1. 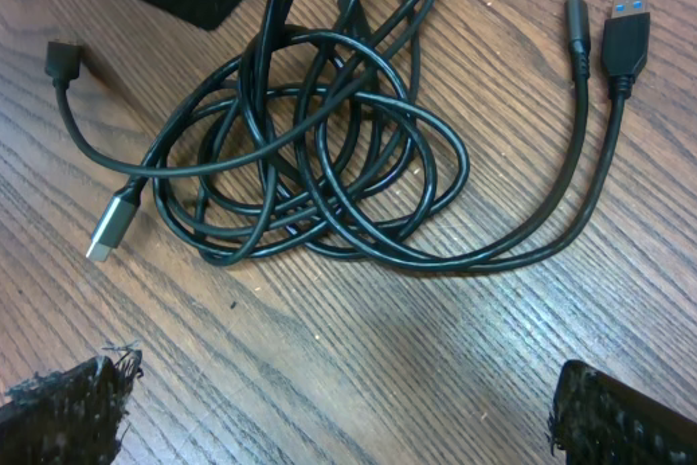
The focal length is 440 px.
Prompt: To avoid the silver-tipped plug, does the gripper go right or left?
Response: Right

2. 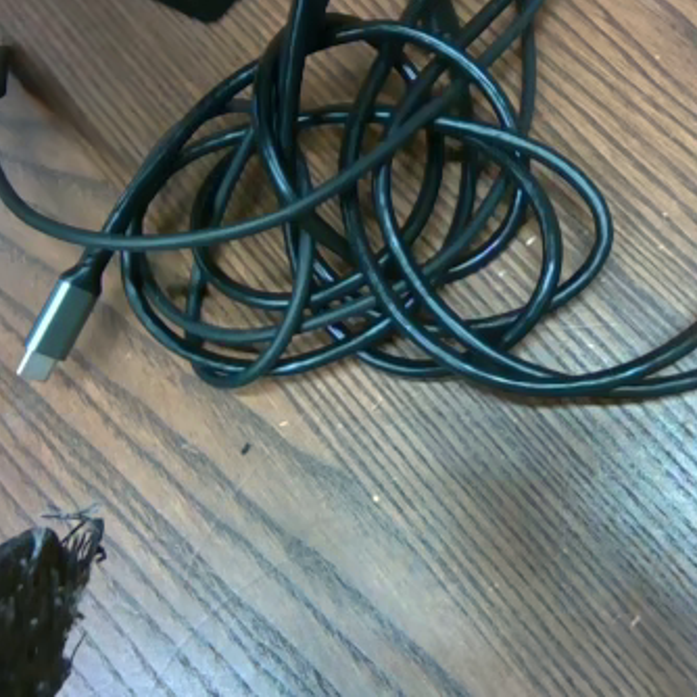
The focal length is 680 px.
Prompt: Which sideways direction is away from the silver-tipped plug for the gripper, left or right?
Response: Right

